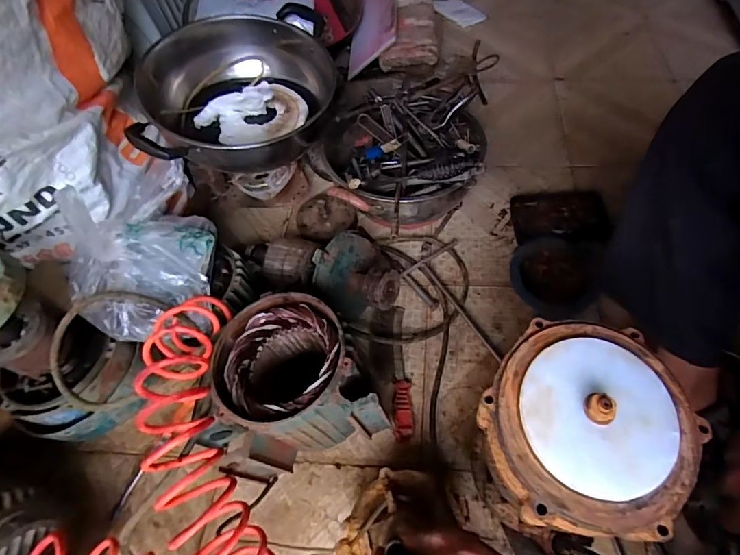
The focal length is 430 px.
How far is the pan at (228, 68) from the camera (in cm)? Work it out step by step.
Edges: (134, 87), (337, 87)
Actual size ≈ 38.7 cm
Size in pixels = 337 - 134 = 203 px
Distance from the camera = focal length × actual size / size in pixels = 430 × 38.7 / 203 = 82.0 cm
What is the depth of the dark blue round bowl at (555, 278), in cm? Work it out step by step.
Edges: (509, 278), (598, 278)
Actual size ≈ 16.2 cm
Size in pixels = 598 - 509 = 89 px
Distance from the camera = focal length × actual size / size in pixels = 430 × 16.2 / 89 = 78.3 cm
